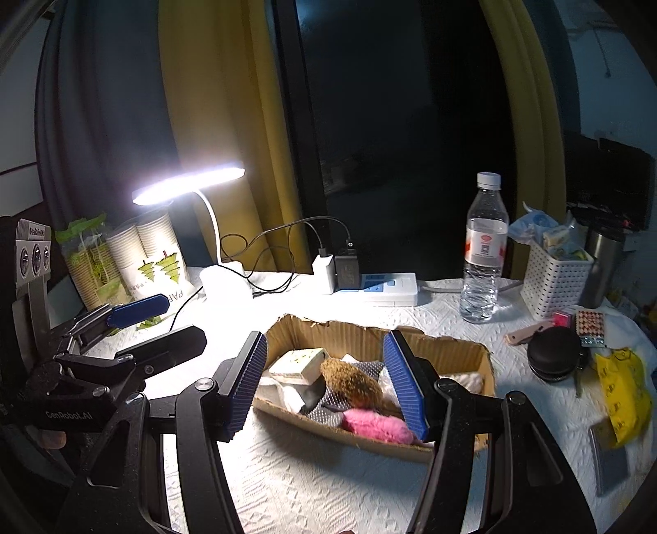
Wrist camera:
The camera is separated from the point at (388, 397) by 0.232 metres.
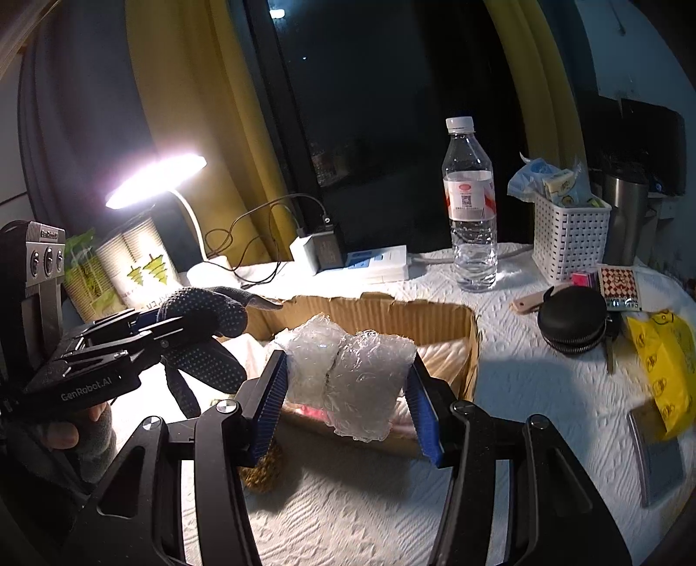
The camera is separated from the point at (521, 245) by 0.383 metres.
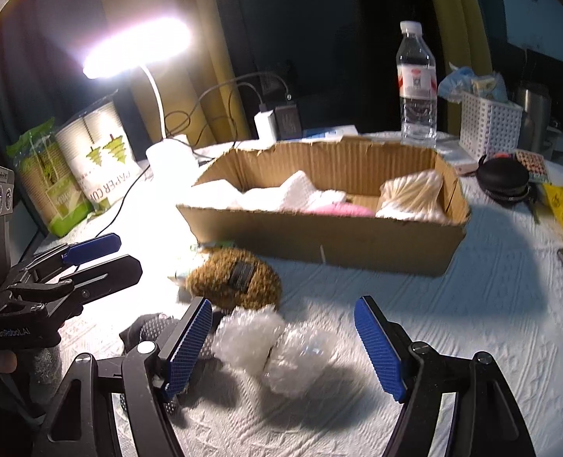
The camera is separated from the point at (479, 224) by 0.205 metres.
